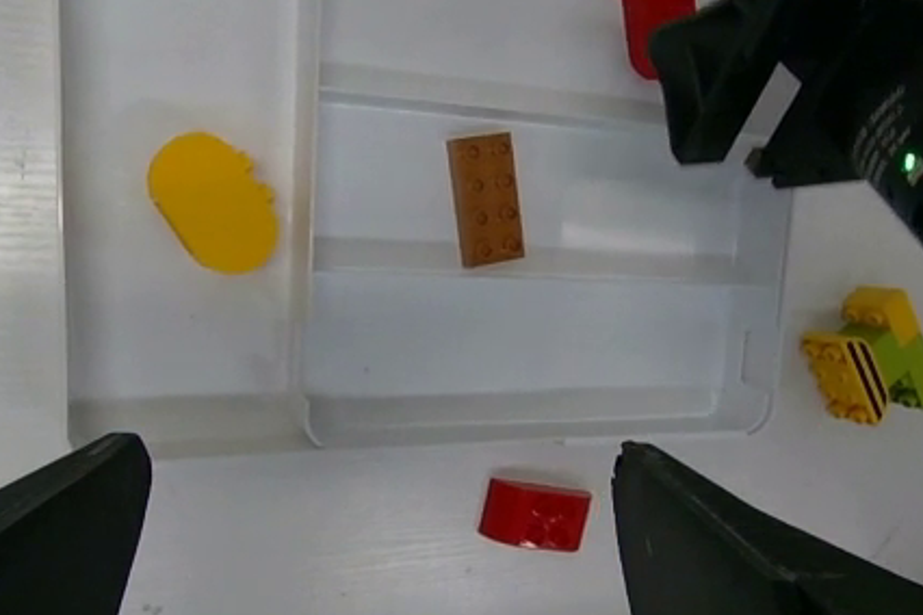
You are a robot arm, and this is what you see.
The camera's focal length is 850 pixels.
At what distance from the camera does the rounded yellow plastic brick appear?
I'd say 14.1 in.
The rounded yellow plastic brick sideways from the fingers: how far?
3.0 in to the left, roughly.
